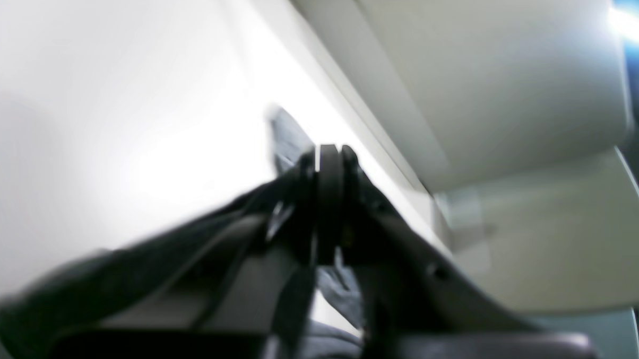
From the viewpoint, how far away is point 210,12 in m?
0.39

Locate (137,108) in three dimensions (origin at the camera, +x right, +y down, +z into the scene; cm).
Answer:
(-16.7, -6.5, 26.5)

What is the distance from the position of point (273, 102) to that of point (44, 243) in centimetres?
30.7

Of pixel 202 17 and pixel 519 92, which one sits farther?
pixel 519 92

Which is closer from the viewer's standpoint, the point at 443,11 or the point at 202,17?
the point at 202,17

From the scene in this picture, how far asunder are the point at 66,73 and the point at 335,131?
1.278 feet

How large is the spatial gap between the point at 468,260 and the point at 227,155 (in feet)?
2.66

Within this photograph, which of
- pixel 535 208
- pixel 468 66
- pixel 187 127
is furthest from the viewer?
pixel 535 208

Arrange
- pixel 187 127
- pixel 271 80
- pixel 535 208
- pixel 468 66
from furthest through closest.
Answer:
pixel 535 208 → pixel 468 66 → pixel 271 80 → pixel 187 127

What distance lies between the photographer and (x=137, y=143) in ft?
0.84

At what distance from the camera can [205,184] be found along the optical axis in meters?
0.29

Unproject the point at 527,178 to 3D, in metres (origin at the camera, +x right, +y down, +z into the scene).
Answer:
(0.568, -0.003, 0.777)

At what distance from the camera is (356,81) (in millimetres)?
665

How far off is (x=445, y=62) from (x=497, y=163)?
0.33 m

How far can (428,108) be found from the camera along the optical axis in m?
0.68

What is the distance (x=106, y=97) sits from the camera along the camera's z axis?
247 mm

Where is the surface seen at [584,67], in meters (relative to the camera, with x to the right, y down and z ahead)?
(0.527, -0.223, 0.561)

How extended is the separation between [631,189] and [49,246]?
3.535ft

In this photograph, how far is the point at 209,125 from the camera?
0.32 m

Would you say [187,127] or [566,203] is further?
[566,203]

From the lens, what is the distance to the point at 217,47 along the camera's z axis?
0.37m

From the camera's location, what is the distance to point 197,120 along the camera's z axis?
0.31 metres

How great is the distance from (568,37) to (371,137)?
40.8 centimetres
